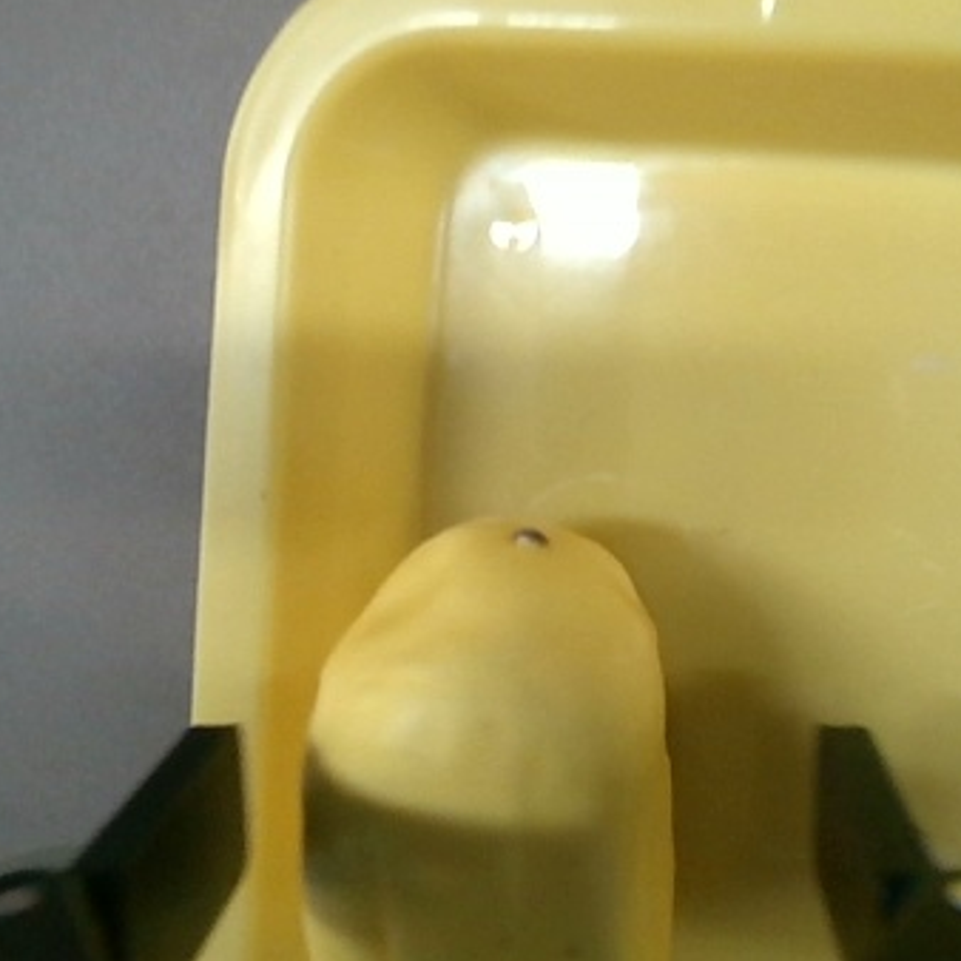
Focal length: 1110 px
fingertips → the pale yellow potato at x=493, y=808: 1.1cm
